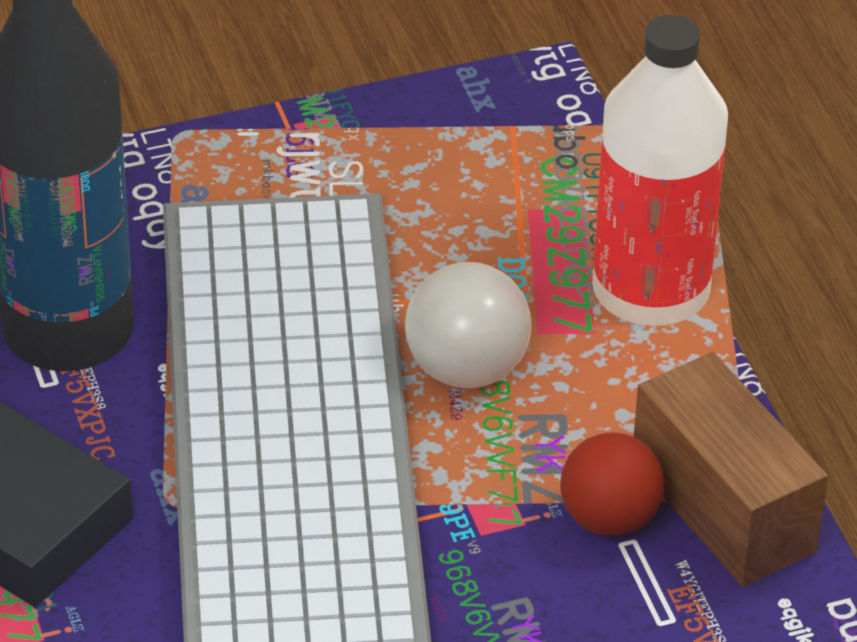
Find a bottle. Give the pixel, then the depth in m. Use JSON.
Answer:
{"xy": [660, 182], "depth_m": 1.993}

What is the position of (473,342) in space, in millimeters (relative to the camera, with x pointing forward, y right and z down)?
(1987, 25, 12)

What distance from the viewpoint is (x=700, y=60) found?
142.95 inches

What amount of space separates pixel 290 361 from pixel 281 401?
0.110ft

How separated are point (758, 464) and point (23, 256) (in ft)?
1.39

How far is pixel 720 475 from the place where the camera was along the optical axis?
1.91 m

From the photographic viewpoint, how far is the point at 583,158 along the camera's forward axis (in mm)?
2174

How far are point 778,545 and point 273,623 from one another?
0.28m

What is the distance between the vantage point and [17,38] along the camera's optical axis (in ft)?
6.21

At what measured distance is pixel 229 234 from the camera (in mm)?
2097

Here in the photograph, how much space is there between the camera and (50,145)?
191.7 centimetres

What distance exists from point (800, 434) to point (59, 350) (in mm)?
1356

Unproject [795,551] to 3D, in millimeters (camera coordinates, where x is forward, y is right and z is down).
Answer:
(1938, 199, 125)

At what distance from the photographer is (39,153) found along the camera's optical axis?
1921 mm

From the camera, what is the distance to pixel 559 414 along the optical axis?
202.2cm

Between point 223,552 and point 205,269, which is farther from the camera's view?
point 205,269

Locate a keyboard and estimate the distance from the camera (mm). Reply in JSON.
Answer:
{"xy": [290, 424], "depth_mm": 1994}

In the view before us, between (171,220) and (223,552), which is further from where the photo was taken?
(171,220)
